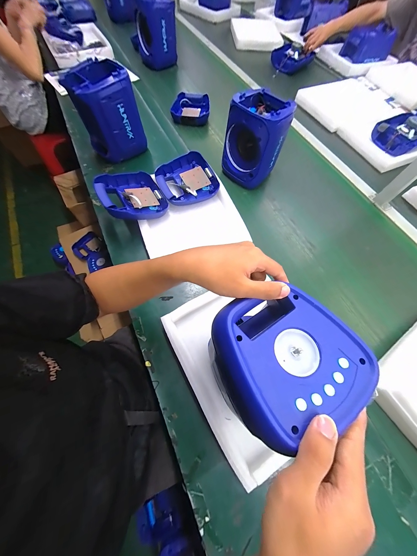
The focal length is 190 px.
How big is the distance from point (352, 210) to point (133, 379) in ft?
3.104

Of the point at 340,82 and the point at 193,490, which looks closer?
the point at 193,490

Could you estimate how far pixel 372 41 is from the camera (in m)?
1.101

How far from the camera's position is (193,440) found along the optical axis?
0.399 meters

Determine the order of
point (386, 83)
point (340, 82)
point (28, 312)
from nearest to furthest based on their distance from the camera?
1. point (28, 312)
2. point (340, 82)
3. point (386, 83)

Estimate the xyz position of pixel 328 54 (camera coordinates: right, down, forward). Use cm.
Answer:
(74.2, -137.8, 120.4)

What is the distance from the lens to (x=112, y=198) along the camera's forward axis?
1.898 ft

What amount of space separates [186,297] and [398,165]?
0.986m

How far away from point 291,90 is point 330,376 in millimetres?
1750

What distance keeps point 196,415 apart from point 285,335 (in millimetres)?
307

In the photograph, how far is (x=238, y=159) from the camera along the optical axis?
2.272ft

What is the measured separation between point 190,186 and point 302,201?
0.487 m

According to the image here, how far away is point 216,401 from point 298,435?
0.850ft

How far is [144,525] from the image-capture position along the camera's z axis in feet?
2.251

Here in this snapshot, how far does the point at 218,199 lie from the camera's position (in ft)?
2.086

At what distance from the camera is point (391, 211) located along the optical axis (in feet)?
2.343

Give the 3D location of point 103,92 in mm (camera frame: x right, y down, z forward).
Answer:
(-295, -522, 548)

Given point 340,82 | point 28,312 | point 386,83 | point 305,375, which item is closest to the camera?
point 305,375

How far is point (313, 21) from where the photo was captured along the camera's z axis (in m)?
1.197

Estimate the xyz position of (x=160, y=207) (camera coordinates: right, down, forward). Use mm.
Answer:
(-146, -215, 595)

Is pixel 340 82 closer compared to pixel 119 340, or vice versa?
pixel 119 340

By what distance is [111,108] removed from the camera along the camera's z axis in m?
0.583

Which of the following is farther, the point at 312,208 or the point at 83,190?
the point at 83,190
